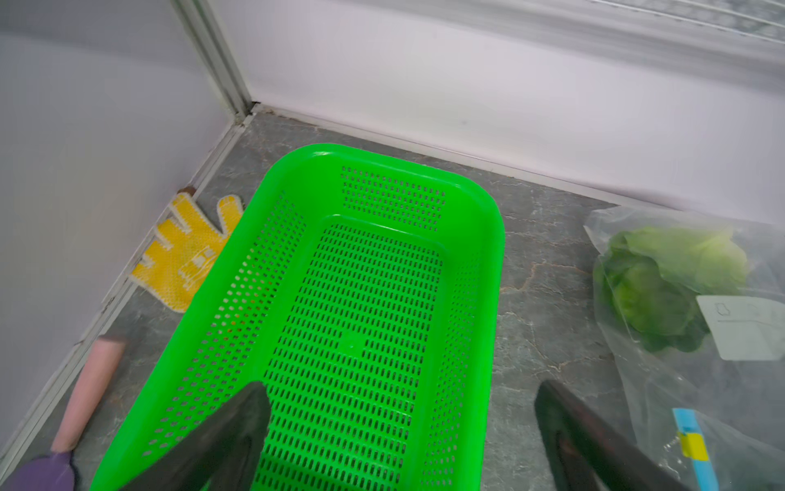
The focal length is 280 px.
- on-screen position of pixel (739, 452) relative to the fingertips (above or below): below
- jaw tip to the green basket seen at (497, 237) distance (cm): 22.3
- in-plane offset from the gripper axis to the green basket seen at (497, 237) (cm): right: 10.5, down: 3.7
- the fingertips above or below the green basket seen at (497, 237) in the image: below
